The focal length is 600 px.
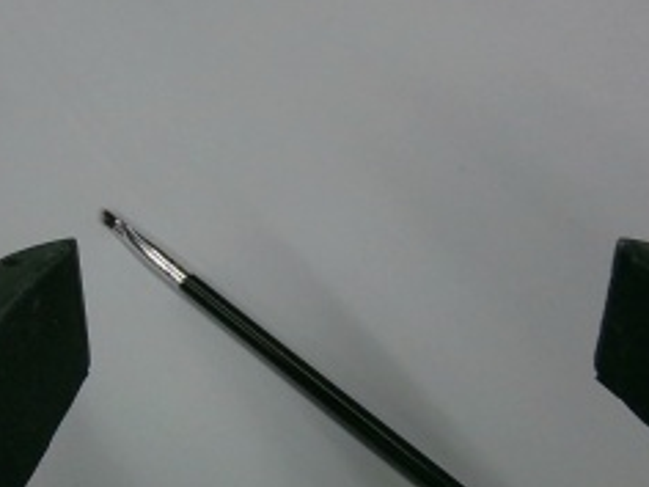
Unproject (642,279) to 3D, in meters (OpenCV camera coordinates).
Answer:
(0.046, 0.005, 0.090)

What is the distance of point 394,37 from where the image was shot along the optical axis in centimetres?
21.9

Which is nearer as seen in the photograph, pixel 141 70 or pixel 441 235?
pixel 441 235

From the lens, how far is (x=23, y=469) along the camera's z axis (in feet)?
0.24

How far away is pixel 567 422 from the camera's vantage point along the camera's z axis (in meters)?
0.16

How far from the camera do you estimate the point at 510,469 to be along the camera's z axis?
0.498ft

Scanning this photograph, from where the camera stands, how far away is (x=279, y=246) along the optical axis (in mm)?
178

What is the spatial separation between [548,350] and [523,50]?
0.367ft

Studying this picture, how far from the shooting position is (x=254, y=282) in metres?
0.17

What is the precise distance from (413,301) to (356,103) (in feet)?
0.24

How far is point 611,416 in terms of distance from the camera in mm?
159

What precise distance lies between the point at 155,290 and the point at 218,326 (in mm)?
22

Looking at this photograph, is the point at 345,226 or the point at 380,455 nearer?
the point at 380,455

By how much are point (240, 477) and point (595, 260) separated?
11.8 centimetres

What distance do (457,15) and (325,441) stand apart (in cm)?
16.2

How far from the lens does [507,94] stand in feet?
0.68

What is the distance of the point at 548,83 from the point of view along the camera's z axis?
21.2 cm

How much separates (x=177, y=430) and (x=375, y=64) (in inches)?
5.45

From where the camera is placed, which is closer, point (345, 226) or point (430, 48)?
point (345, 226)

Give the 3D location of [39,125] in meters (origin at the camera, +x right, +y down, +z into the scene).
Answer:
(-0.096, -0.040, 0.194)

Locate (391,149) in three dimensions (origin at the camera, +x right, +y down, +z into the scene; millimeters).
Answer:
(22, -30, 195)

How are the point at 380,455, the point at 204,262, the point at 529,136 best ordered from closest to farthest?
the point at 380,455, the point at 204,262, the point at 529,136

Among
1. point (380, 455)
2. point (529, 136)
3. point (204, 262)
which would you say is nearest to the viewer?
point (380, 455)
